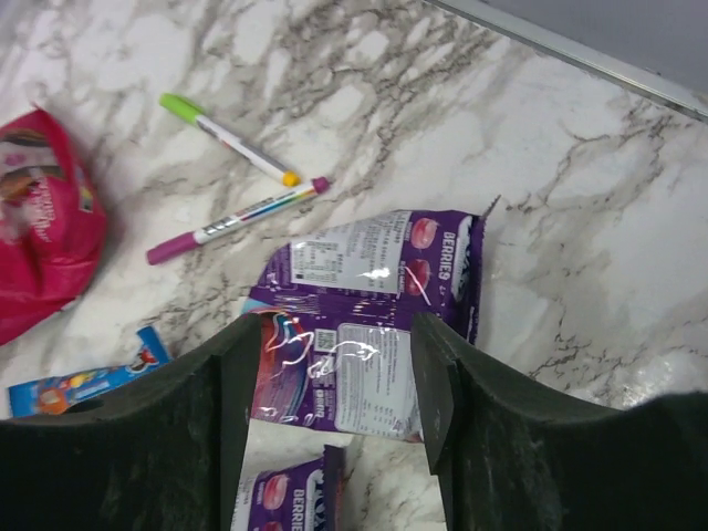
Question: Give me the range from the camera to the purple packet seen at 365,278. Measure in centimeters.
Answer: about 21.7 cm

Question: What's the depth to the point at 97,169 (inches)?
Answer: about 13.9 in

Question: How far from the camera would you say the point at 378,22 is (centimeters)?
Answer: about 29.2 cm

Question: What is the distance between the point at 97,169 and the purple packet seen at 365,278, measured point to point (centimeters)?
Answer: about 26.9 cm

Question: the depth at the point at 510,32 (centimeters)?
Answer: about 26.5 cm

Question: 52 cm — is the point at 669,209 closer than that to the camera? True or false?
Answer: true

